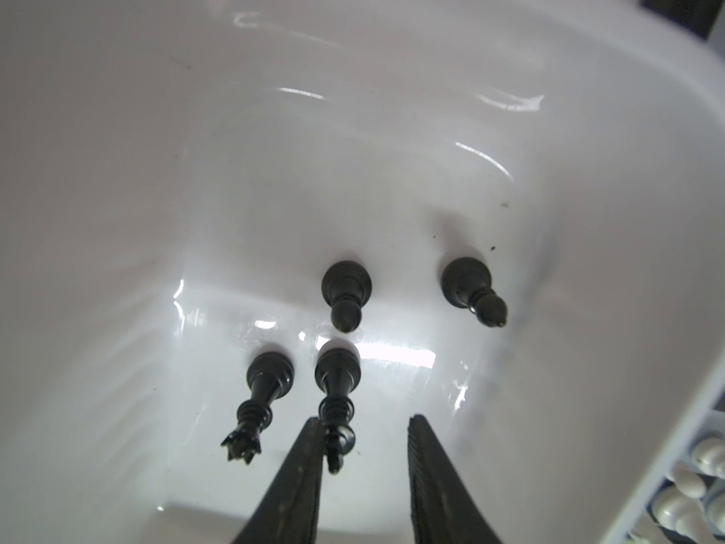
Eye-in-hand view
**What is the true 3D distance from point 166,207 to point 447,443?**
~153 millimetres

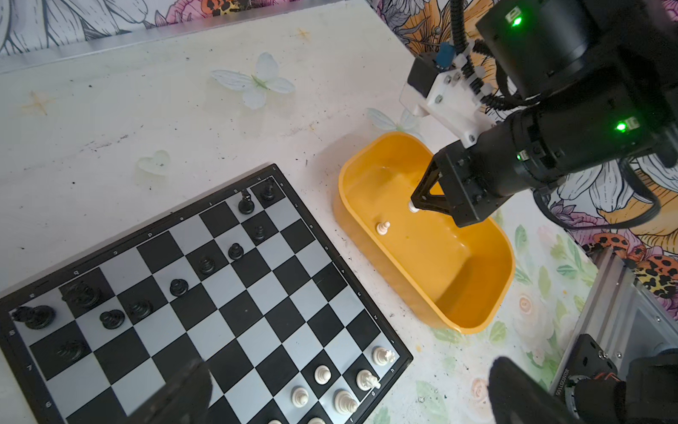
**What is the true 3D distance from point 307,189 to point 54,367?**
~287 millimetres

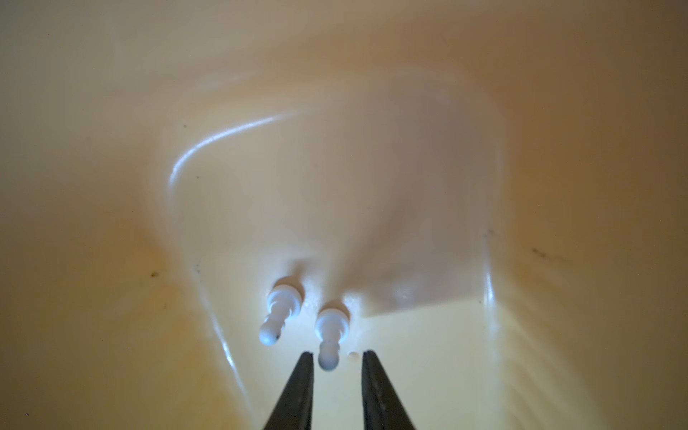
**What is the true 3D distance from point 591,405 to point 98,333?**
~155 millimetres

